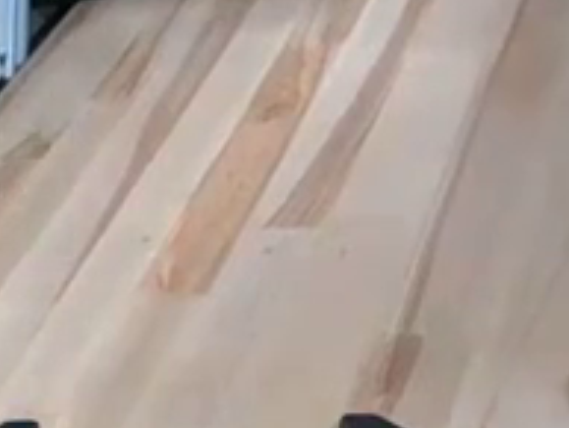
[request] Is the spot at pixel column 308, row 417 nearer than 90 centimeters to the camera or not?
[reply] yes
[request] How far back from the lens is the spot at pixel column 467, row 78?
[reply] The camera is 53.9 centimeters from the spot at pixel column 467, row 78.
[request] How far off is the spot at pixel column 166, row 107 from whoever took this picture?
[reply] Its depth is about 62.3 centimeters.
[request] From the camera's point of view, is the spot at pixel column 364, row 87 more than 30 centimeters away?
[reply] yes
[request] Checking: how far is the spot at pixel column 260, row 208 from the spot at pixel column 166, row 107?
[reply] Looks like 14.7 centimeters.
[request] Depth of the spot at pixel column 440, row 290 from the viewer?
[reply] Somewhere near 42.2 centimeters.
